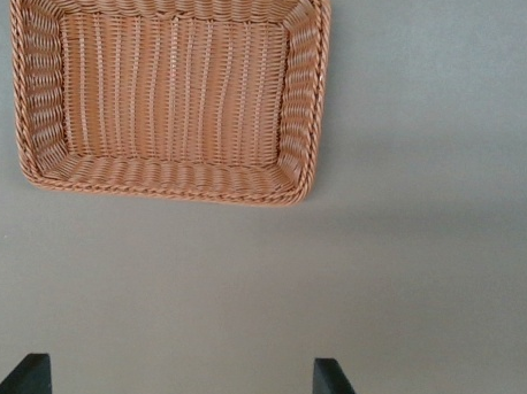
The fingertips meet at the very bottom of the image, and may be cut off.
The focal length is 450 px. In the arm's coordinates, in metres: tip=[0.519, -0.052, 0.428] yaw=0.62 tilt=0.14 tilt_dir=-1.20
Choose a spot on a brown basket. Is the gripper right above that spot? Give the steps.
Brown basket: pixel (167, 83)
Spot straight below the gripper: (212, 197)
Error right in the picture ~ -0.054 m
Error up in the picture ~ 0.136 m
Picture right, in the arm's axes = (cos(yaw), sin(yaw)) = (cos(0.62), sin(0.62)) = (0.814, 0.581)
Picture up, in the arm's axes = (-sin(yaw), cos(yaw)) = (-0.581, 0.814)
Move = error right * picture right + error up * picture up = -0.054 * (0.814, 0.581) + 0.136 * (-0.581, 0.814) = (-0.123, 0.079) m
Target = tip + move = (0.519, -0.052) + (-0.123, 0.079) = (0.396, 0.027) m
Length of the move = sqrt((-0.123)**2 + 0.079**2) = 0.146 m
Lined up (within 0.02 m)? 0.146 >= 0.02, so no
